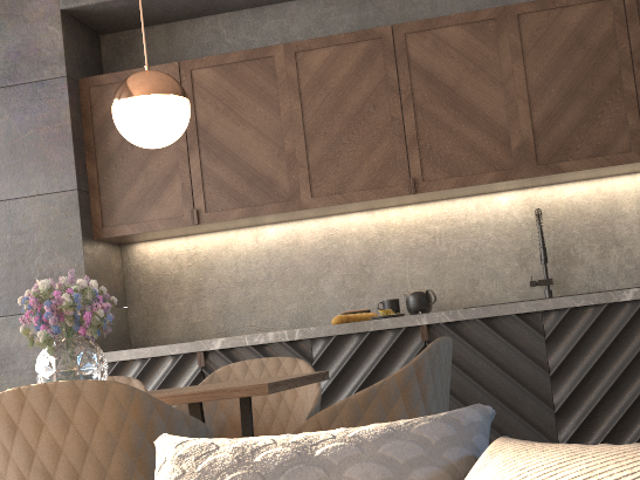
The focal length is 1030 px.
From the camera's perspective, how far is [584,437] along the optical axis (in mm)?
4651

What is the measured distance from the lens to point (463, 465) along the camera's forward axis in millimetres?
1386

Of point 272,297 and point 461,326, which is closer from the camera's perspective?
point 461,326

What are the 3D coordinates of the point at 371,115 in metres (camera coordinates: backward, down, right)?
(-5.21, -0.63, 0.26)

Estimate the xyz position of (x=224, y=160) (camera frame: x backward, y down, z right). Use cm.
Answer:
(-535, -41, -49)

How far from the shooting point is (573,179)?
5240 mm

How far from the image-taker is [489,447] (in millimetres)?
1333

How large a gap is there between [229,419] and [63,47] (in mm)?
2526

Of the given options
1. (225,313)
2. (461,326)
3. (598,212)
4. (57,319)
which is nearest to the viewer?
(57,319)

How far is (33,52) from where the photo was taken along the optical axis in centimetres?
547

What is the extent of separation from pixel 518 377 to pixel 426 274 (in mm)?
906

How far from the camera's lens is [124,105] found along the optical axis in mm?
3114

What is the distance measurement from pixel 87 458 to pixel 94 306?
93 cm

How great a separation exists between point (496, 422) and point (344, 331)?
2.70 ft

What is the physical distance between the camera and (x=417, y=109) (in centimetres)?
516

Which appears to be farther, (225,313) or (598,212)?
(225,313)

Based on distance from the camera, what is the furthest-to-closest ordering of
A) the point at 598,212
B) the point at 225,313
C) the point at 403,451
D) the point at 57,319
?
the point at 225,313 → the point at 598,212 → the point at 57,319 → the point at 403,451

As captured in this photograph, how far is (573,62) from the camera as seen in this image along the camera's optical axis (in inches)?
197

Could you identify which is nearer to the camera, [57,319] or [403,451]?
[403,451]

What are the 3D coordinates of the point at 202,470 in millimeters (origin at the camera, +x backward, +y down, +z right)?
(-1436, 320, -163)

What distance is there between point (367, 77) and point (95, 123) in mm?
1472

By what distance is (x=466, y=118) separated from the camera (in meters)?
5.10

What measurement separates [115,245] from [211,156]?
0.82 metres
